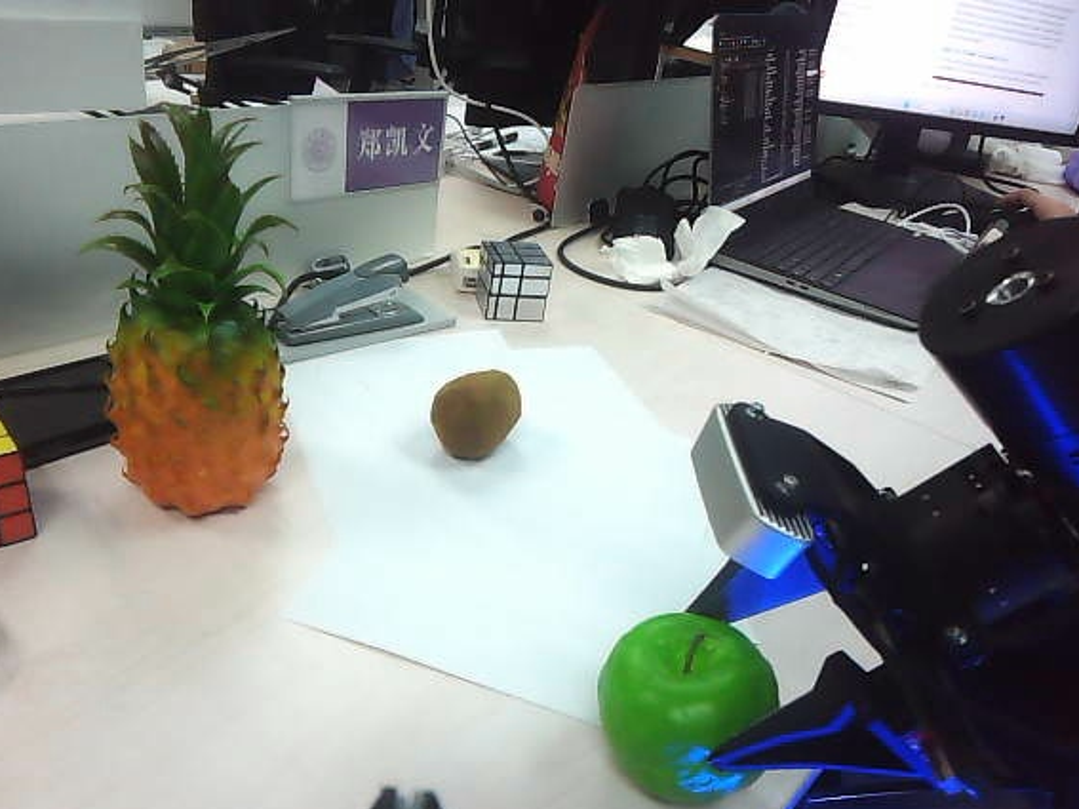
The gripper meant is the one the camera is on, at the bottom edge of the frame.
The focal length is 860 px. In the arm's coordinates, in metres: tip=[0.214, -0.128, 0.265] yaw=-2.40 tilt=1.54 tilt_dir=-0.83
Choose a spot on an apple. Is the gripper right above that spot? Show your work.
Apple: pixel (686, 680)
Going straight down, the gripper lands: below the picture
Error right in the picture: about 0.101 m
Error up in the picture: about 0.210 m
Picture right, in the arm's axes = (cos(yaw), sin(yaw)) = (cos(-2.40), sin(-2.40)) = (-0.737, -0.675)
Picture up, in the arm's axes = (-sin(yaw), cos(yaw)) = (0.675, -0.737)
Move = error right * picture right + error up * picture up = 0.101 * (-0.737, -0.675) + 0.210 * (0.675, -0.737) = (0.067, -0.223) m
Goal = tip + move = (0.214, -0.128) + (0.067, -0.223) = (0.281, -0.351) m
Length of the move = sqrt(0.067^2 + (-0.223)^2) = 0.233 m
Lined up (within 0.02 m)? 0.233 >= 0.02, so no
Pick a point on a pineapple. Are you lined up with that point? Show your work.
Pineapple: pixel (195, 379)
Going straight down, the gripper lands: below the picture
Error right in the picture: about -0.148 m
Error up in the picture: about 0.359 m
Picture right, in the arm's axes = (cos(yaw), sin(yaw)) = (cos(-2.40), sin(-2.40)) = (-0.737, -0.675)
Picture up, in the arm's axes = (-sin(yaw), cos(yaw)) = (0.675, -0.737)
Move = error right * picture right + error up * picture up = -0.148 * (-0.737, -0.675) + 0.359 * (0.675, -0.737) = (0.351, -0.165) m
Goal = tip + move = (0.214, -0.128) + (0.351, -0.165) = (0.565, -0.293) m
Length of the move = sqrt(0.351^2 + (-0.165)^2) = 0.388 m
Lined up (within 0.02 m)? 0.388 >= 0.02, so no
